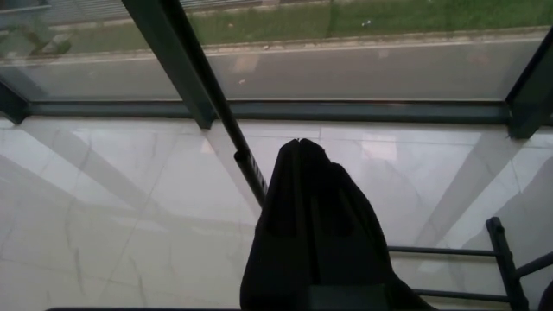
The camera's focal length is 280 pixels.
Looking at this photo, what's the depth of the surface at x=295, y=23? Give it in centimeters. 103.3cm from the camera.
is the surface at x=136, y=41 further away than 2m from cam no
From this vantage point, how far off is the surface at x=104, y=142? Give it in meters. 1.499m.
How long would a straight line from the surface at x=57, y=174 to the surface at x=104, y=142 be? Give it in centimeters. I get 28.7cm.
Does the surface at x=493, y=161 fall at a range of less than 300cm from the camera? yes
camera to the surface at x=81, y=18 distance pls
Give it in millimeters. Depth: 1149mm.
